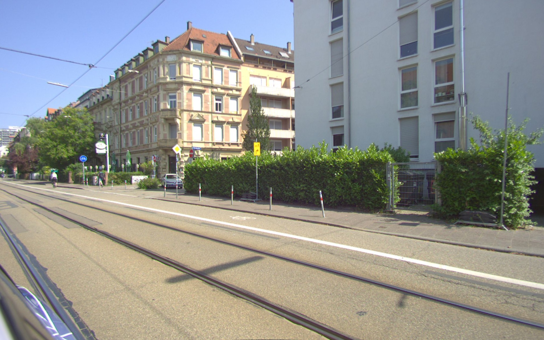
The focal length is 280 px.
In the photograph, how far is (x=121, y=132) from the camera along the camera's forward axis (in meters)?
43.2

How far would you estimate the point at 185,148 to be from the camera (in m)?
33.9

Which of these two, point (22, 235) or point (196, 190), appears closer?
point (22, 235)

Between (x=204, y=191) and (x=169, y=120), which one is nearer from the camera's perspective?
(x=204, y=191)

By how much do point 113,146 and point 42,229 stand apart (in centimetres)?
4205

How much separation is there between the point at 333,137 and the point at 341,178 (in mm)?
7797

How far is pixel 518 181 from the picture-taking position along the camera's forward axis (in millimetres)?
7742

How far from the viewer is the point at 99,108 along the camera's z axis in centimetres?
4945

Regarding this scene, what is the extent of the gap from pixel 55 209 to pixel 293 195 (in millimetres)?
10843

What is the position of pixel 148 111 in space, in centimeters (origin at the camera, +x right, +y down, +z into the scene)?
(-1543, -721, 3653)

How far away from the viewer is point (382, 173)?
10.2 m

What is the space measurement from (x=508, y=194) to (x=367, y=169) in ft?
13.5

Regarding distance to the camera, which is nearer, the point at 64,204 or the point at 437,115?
the point at 437,115

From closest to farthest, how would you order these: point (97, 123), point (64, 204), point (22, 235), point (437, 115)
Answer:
1. point (22, 235)
2. point (437, 115)
3. point (64, 204)
4. point (97, 123)

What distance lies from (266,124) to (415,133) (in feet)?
66.9

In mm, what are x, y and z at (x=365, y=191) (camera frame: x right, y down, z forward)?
(3637, 795, 10534)

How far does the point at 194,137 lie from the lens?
3462cm

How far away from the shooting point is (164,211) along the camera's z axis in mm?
12093

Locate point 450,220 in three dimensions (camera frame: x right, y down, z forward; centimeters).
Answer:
(560, 153, 868)

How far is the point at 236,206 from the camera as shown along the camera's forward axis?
13161mm

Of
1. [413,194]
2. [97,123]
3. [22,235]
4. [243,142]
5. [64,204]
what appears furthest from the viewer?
[97,123]

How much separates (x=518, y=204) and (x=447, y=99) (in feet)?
26.4

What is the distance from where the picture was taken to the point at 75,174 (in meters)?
42.2
